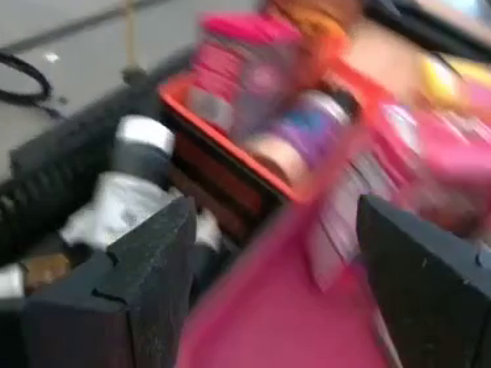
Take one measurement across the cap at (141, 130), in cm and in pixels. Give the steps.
True size ≈ 3.4 cm
Endpoints: (118, 124), (174, 140)
Size in pixels = √((174 - 118)² + (140 - 124)²) = 58 px
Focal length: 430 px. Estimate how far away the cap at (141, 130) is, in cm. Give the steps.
Depth = focal length × true size / size in pixels = 430 × 3.4 / 58 = 25.2 cm
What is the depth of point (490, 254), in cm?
7.2
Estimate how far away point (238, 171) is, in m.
0.250
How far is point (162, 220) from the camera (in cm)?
8.9
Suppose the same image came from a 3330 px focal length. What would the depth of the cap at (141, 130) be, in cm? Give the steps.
Depth = focal length × true size / size in pixels = 3330 × 3.4 / 58 = 195.2 cm
